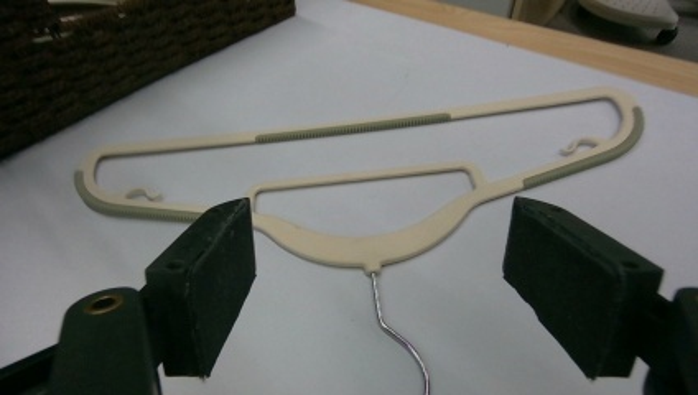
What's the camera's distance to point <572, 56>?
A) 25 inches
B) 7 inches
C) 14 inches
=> C
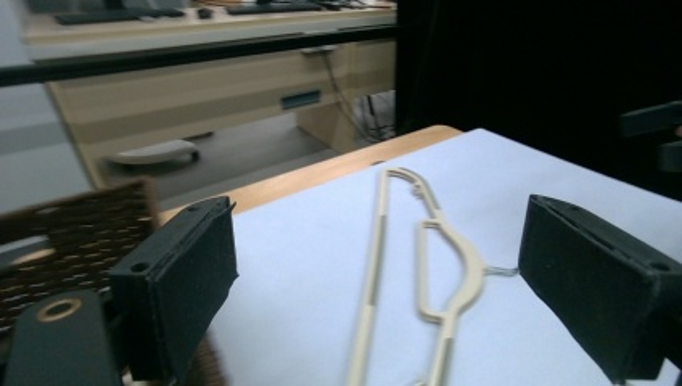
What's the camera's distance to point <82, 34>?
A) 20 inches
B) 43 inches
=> B
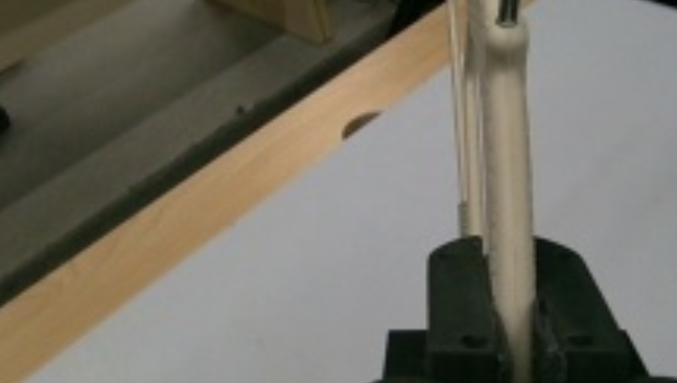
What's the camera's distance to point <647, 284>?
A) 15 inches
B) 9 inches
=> A
